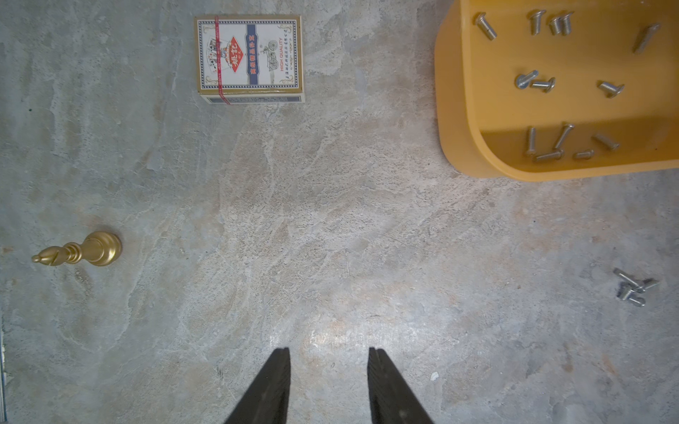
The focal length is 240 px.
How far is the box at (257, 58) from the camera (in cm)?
19.4
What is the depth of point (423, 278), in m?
0.226
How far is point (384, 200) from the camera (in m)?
0.222
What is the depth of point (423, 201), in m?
0.223
